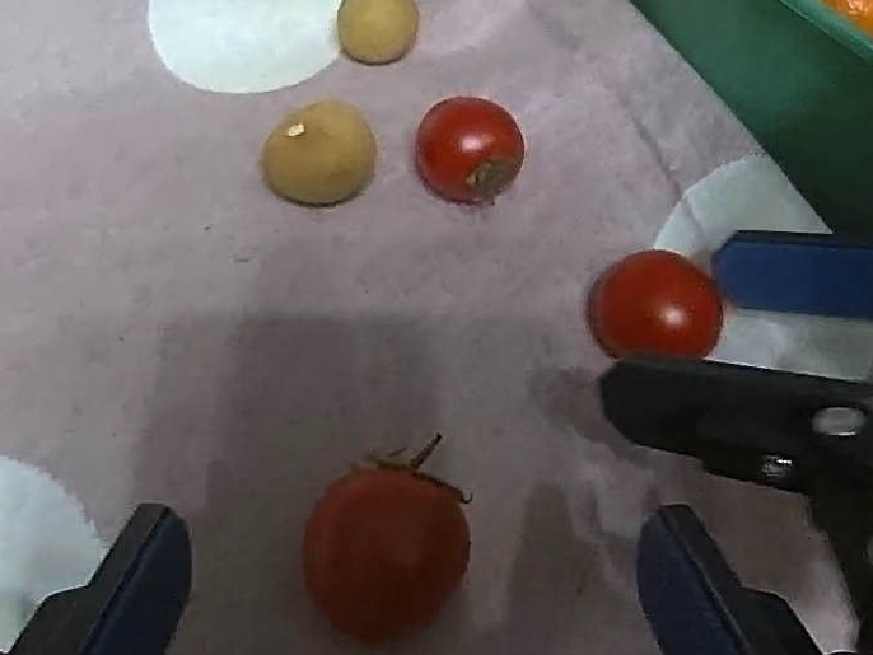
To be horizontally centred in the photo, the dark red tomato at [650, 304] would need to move left.
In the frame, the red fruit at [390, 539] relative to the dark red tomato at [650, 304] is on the left.
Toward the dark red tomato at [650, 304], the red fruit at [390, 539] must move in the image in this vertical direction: up.
